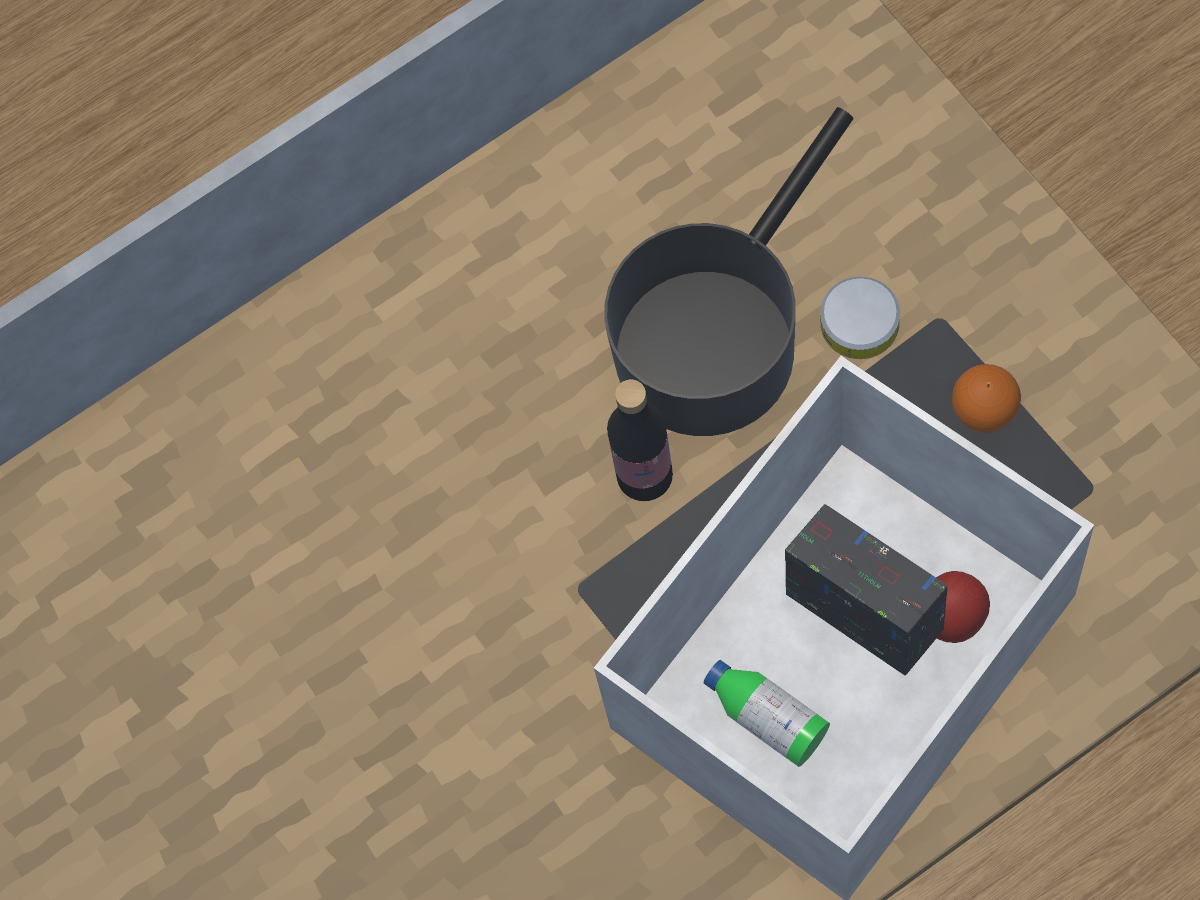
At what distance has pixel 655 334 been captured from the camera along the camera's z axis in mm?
3033

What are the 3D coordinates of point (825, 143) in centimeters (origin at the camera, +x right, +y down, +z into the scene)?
(23.8, -32.3, 295.1)

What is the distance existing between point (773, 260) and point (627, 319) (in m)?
0.192

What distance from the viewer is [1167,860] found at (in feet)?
11.551

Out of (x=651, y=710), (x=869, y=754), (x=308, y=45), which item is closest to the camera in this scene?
(x=651, y=710)

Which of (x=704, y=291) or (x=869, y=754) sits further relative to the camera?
(x=704, y=291)

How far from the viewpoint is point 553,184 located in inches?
122.47

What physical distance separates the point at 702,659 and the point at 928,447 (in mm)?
328

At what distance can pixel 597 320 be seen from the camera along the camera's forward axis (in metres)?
3.048

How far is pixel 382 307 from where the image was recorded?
307.3cm

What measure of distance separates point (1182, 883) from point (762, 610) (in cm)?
90.2

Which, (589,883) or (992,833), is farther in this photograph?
(992,833)

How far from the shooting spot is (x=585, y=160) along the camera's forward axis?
3118 mm

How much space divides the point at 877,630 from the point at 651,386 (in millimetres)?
358

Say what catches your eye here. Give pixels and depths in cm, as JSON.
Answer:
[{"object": "can", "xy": [860, 317], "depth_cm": 298.8}, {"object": "box", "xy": [865, 589], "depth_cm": 272.6}]

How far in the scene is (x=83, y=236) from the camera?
3949 mm

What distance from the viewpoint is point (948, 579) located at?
283.9 centimetres

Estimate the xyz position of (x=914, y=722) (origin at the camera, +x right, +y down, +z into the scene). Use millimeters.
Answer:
(321, 278, 2857)
